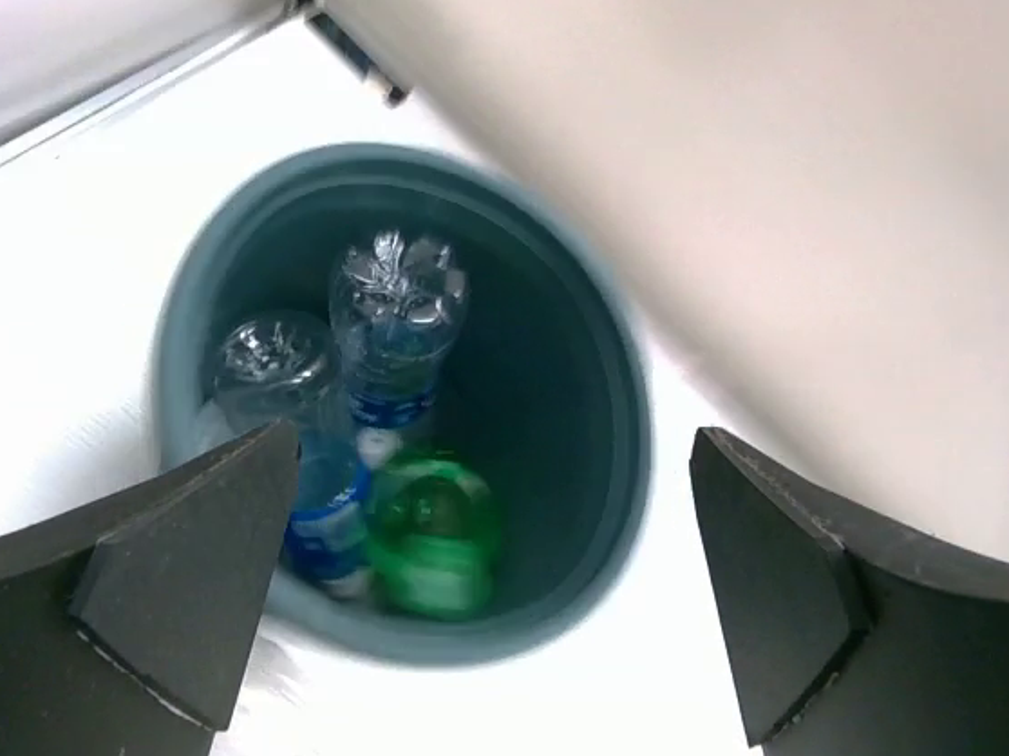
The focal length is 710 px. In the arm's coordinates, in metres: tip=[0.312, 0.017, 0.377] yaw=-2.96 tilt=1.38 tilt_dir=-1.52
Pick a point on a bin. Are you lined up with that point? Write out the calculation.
Bin: at (622, 409)
Spot straight below the gripper: (164, 607)
Offset right in the picture ≈ 0.159 m
Offset up in the picture ≈ 0.088 m
Picture right, in the arm's axes = (cos(yaw), sin(yaw)) = (cos(-2.96), sin(-2.96)) = (-0.984, -0.181)
Picture up, in the arm's axes = (-sin(yaw), cos(yaw)) = (0.181, -0.984)
Move = offset right · picture right + offset up · picture up = 0.159 · (-0.984, -0.181) + 0.088 · (0.181, -0.984) = (-0.141, -0.115) m
New position = tip + move = (0.312, 0.017) + (-0.141, -0.115) = (0.171, -0.098) m
Distance to move = √((-0.141)² + (-0.115)²) = 0.182 m
Lined up (within 0.02 m)? 0.182 ≥ 0.02, so no
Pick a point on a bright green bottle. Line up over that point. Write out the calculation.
Bright green bottle: at (425, 530)
Spot straight below the gripper: (164, 607)
Offset right in the picture ≈ 0.109 m
Offset up in the picture ≈ 0.039 m
Picture right, in the arm's axes = (cos(yaw), sin(yaw)) = (cos(-2.96), sin(-2.96)) = (-0.984, -0.181)
Picture up, in the arm's axes = (-sin(yaw), cos(yaw)) = (0.181, -0.984)
Move = offset right · picture right + offset up · picture up = 0.109 · (-0.984, -0.181) + 0.039 · (0.181, -0.984) = (-0.100, -0.058) m
New position = tip + move = (0.312, 0.017) + (-0.100, -0.058) = (0.212, -0.041) m
Distance to move = √((-0.100)² + (-0.058)²) = 0.116 m
Lined up already (within 0.02 m)? 0.116 ≥ 0.02, so no
